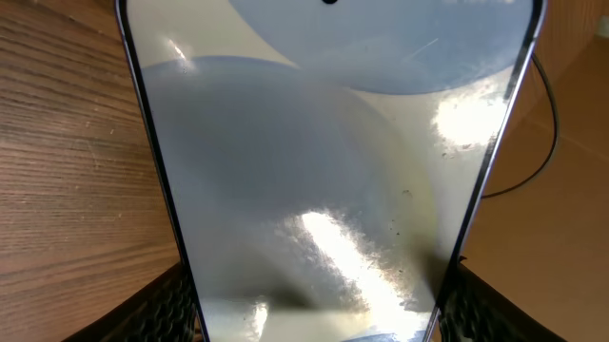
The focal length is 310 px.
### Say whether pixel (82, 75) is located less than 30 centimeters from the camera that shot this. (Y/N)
Y

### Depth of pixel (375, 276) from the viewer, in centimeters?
I'd say 8.7 centimeters.

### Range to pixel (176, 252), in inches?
Pixel (176, 252) sits about 11.0 inches away.

